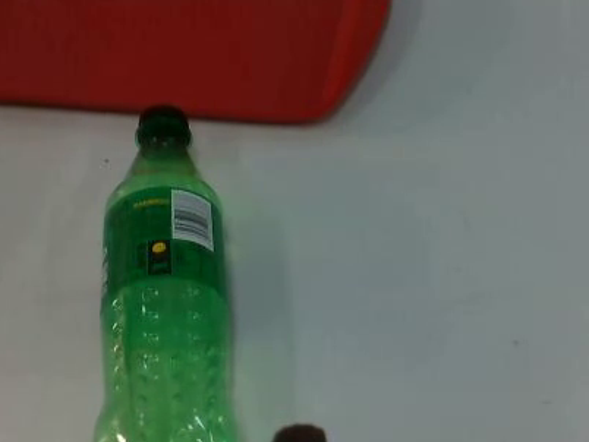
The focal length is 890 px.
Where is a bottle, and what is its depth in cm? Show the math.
Location: (166, 428)
Edge pixels: (101, 315), (229, 315)
Size in the image = 229 - 101 = 128 px
Physical size: about 5.9 cm
Distance from the camera = focal length * physical size / size in the image = 890 * 5.9 / 128 = 41.0 cm
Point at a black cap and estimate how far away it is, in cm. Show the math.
Location: (161, 125)
Edge pixels: (140, 125), (188, 126)
Size in the image = sqrt((188 - 140)^2 + (126 - 125)^2) = 48 px
Physical size: about 2.7 cm
Distance from the camera = focal length * physical size / size in the image = 890 * 2.7 / 48 = 50.1 cm
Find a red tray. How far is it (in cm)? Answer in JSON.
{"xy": [224, 5], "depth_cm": 65.3}
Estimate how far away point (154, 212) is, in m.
0.447
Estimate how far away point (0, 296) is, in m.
0.491
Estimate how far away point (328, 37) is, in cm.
62.7
